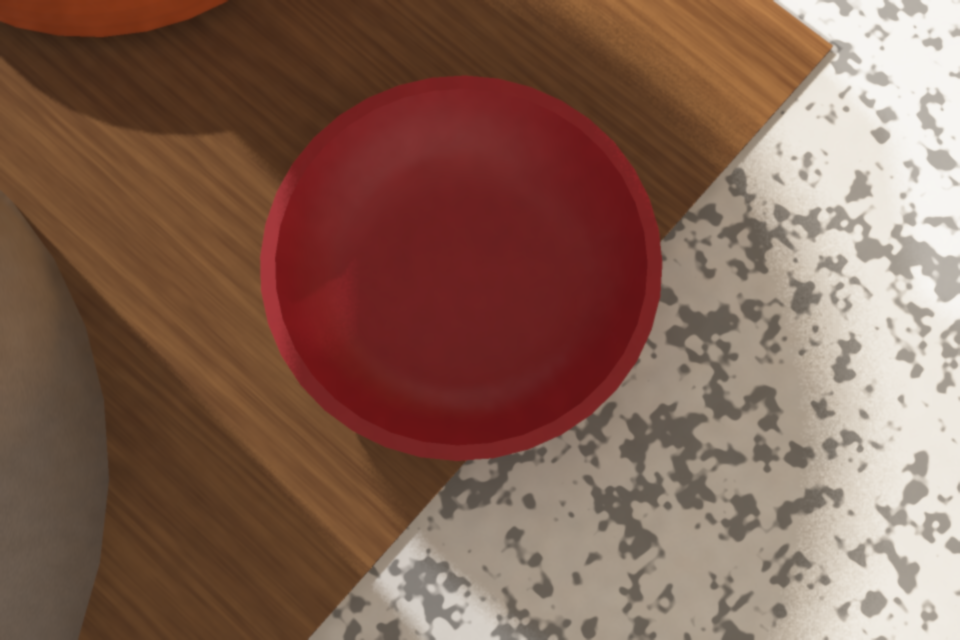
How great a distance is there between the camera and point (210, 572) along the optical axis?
242 mm

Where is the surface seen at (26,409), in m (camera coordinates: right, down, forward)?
(-0.077, 0.015, 0.201)

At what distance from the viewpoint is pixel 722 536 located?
24.5cm

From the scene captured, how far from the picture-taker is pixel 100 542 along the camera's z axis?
24.2cm

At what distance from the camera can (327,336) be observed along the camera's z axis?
9.61 inches

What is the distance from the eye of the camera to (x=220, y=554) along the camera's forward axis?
0.243m

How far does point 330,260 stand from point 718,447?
0.091 m

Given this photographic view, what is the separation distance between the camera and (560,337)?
24.9 centimetres

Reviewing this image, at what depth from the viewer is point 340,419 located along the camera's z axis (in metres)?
0.231

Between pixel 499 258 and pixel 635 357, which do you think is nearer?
pixel 635 357

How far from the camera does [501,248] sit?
0.836 feet

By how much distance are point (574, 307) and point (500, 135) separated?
40mm

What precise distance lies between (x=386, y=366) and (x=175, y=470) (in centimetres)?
4.9

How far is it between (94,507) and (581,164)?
12.1cm

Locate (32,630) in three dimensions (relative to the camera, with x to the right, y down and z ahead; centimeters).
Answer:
(-8.0, 5.5, 21.2)

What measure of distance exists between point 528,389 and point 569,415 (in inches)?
0.62

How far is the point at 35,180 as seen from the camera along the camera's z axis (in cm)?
26.3

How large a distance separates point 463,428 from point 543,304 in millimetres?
33

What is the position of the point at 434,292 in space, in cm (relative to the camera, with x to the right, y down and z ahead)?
(-1.0, -0.6, 25.2)
